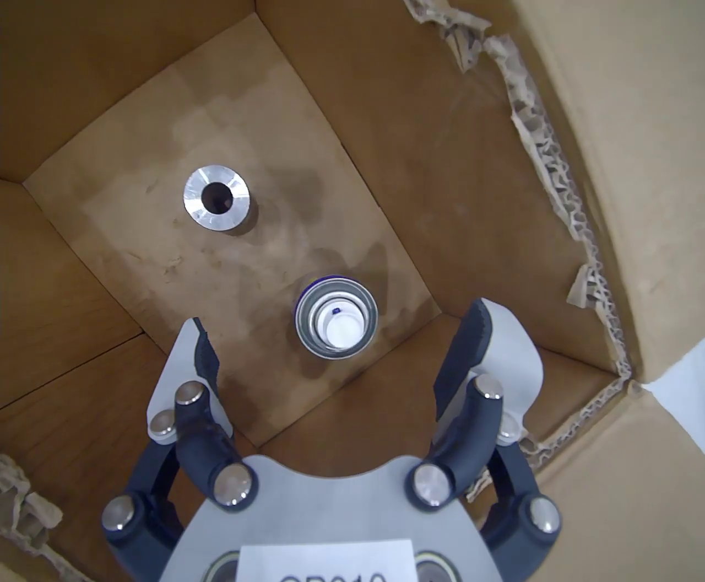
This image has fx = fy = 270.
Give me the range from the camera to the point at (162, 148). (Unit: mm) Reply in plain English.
The point at (162, 148) has a depth from the camera of 190 mm.
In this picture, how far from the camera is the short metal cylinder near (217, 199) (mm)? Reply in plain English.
The camera sees the short metal cylinder near (217, 199) at a depth of 174 mm.
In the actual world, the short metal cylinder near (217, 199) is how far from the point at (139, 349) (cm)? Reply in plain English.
The short metal cylinder near (217, 199) and the point at (139, 349) sit about 12.4 cm from each other.
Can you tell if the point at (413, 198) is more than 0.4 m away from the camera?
Nope
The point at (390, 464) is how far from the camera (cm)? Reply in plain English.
The point at (390, 464) lies at roughly 6.1 cm from the camera.
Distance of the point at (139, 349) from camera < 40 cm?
Yep
